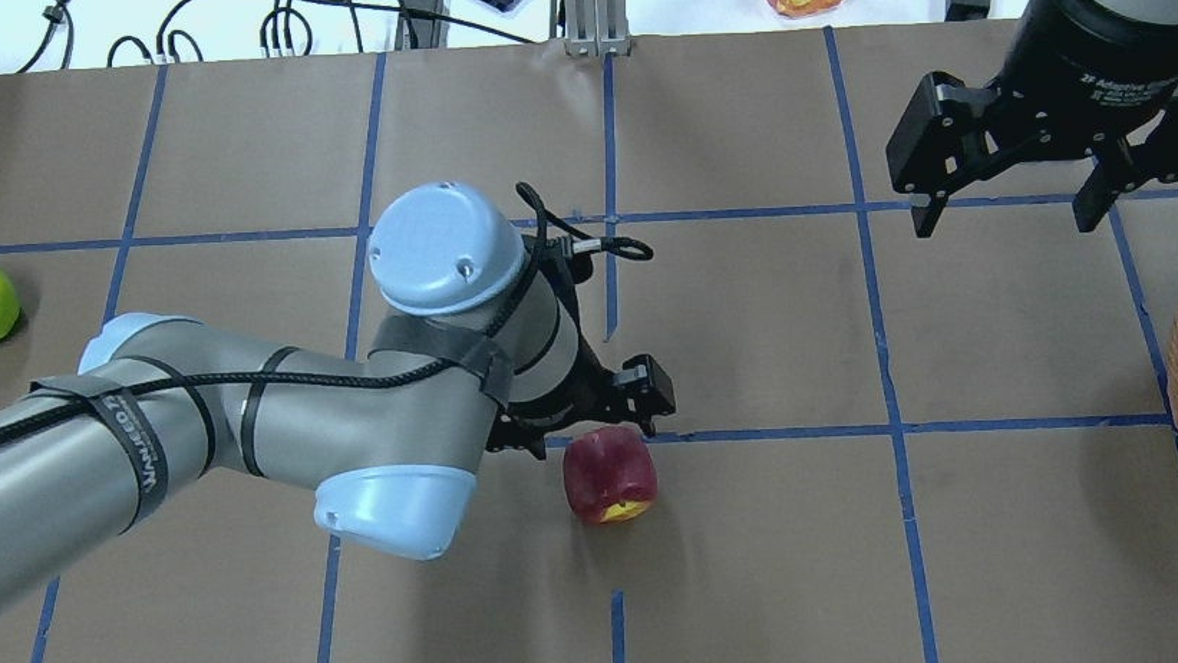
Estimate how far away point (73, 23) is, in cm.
123.8
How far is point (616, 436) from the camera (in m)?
0.807
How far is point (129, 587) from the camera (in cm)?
85.1
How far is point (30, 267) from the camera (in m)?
0.997
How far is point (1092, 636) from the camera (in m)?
0.792
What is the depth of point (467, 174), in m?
1.018
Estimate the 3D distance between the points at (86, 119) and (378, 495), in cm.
82.2
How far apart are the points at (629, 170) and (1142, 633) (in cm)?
62.0
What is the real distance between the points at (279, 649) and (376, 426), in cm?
39.1
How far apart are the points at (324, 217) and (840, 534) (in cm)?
58.6
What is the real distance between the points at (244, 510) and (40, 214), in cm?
42.7
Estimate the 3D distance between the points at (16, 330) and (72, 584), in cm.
27.0
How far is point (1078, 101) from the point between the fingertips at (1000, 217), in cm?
13.5
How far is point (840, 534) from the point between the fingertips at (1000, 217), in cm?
33.6
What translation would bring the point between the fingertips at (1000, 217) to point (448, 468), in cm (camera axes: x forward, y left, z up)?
-5.3, 30.6, -14.2
